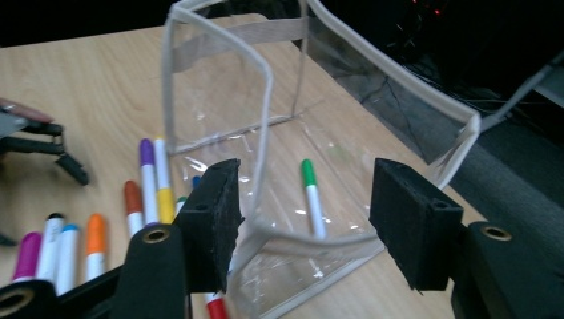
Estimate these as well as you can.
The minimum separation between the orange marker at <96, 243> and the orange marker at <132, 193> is 0.9 inches.
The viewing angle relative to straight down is 39 deg.
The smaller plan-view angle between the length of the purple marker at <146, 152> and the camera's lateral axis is 73 deg.
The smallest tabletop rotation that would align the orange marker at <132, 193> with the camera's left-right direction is 68 deg.
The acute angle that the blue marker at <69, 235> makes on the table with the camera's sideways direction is 71 deg.
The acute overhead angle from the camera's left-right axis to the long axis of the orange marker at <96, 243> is 70 deg.
